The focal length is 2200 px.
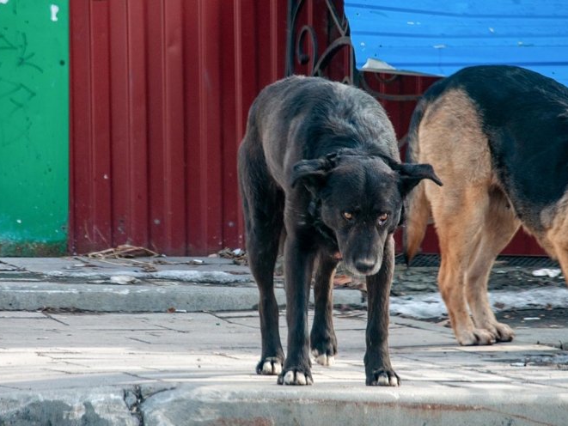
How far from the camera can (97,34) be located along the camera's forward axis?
747 inches

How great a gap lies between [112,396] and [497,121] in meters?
6.03

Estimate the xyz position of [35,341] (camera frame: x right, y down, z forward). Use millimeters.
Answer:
(-1331, 688, 11770)

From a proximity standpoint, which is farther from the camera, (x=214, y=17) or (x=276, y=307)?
(x=214, y=17)

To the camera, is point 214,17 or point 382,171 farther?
point 214,17

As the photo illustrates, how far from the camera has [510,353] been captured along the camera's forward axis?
11917mm

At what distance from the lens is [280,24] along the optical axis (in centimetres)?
1964

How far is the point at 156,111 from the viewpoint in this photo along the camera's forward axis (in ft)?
63.5

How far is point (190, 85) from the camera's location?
1947 centimetres

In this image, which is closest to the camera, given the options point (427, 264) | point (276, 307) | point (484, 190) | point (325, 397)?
point (325, 397)

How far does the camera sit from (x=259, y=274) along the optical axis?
10023 mm

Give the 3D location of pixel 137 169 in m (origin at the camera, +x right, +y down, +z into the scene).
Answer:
(-1.28, -0.38, 19.28)

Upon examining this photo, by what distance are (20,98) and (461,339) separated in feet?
22.6

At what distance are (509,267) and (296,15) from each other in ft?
9.37

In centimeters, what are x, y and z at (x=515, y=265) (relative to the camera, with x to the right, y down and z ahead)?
(199, 45, 1891)

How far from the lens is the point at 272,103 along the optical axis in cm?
1030

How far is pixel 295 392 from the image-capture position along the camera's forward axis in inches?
320

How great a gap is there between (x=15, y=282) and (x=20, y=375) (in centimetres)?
619

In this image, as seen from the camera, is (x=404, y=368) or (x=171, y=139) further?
(x=171, y=139)

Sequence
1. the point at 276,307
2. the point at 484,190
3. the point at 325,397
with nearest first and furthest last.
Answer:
the point at 325,397
the point at 276,307
the point at 484,190

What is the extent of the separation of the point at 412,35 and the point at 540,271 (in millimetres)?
2887

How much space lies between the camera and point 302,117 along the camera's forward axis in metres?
9.54

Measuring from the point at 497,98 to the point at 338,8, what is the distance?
19.1 ft
